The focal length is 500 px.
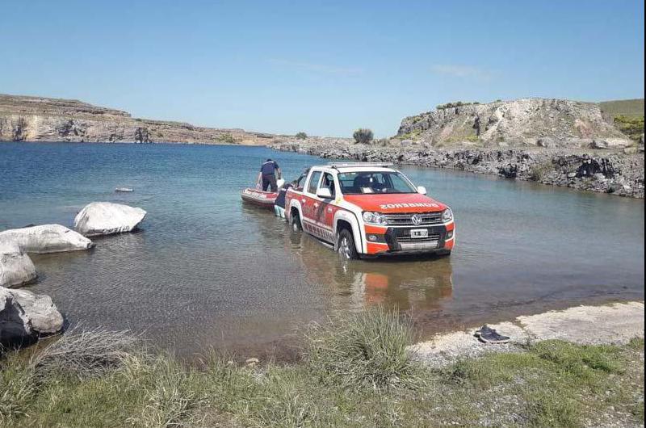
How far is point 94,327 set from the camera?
6.61 meters

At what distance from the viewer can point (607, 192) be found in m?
26.2

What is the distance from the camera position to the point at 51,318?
6332mm

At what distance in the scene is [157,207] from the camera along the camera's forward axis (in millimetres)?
18625

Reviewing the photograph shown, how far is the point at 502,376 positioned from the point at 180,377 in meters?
2.99

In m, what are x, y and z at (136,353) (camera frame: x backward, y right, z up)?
(-5.09, -1.90, -1.41)

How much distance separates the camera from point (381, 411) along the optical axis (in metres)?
4.07

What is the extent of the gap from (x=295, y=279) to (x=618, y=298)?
5.44 metres

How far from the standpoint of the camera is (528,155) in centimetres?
3738

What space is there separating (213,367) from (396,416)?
6.14ft

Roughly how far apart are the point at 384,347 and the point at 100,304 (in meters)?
4.85

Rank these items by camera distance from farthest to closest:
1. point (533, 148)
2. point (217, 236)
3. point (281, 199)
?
point (533, 148)
point (281, 199)
point (217, 236)

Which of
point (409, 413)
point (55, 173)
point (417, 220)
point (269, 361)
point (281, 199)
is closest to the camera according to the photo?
point (409, 413)

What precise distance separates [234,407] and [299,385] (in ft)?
2.00

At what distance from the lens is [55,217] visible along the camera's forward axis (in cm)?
1560

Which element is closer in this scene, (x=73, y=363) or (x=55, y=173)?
(x=73, y=363)

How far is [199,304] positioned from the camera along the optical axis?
761cm

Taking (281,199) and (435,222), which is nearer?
(435,222)

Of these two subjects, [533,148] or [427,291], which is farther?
[533,148]

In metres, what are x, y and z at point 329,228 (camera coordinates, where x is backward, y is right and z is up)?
(-10.93, 0.13, -0.32)

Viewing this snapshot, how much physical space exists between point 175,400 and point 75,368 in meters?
1.29

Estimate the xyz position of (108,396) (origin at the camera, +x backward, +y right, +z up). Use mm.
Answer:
(-4223, -1802, -1537)

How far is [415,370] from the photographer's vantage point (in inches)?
185
